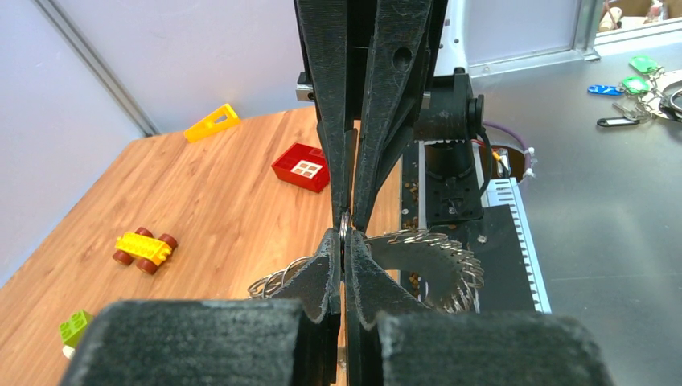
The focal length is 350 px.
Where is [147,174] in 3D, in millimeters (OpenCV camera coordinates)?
(-431, -46, 745)

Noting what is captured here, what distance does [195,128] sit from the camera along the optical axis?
79.7 cm

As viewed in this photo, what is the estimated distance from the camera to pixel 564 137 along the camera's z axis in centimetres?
49.0

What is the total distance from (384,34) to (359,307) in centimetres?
11.3

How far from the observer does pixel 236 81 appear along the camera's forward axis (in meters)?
0.804

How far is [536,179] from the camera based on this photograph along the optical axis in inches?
17.79

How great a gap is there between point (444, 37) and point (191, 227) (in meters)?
0.475

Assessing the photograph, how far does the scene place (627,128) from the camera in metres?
0.469

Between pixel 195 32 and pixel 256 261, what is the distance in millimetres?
540

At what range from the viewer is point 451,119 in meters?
0.389

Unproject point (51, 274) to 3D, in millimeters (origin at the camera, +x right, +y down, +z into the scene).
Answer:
(-509, 135, 592)

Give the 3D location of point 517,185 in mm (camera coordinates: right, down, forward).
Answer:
(223, -14, 454)

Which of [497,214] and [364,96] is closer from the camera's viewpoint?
[364,96]

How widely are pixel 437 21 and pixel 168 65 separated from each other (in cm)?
80.6

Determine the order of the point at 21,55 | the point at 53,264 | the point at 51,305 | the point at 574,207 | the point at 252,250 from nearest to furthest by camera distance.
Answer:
the point at 574,207 < the point at 252,250 < the point at 51,305 < the point at 53,264 < the point at 21,55

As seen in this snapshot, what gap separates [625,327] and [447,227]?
195 millimetres

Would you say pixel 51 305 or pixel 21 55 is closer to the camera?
pixel 51 305

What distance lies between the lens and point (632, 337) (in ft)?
0.992

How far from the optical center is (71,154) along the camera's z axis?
2.456 feet

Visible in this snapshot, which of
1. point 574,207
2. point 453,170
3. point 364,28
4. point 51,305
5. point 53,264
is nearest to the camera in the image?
point 364,28

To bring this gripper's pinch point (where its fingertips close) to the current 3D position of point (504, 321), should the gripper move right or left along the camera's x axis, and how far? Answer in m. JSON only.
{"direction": "right", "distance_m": 0.017}

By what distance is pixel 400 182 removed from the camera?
521mm

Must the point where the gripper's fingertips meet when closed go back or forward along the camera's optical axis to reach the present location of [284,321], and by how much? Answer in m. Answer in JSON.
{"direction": "back", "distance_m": 0.116}

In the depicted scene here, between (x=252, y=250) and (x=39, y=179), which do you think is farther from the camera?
(x=39, y=179)

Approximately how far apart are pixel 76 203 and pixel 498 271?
833 mm

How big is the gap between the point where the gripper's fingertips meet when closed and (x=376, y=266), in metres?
0.049

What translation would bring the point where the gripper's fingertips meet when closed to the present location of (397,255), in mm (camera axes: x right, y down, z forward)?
(26, 11, 18)
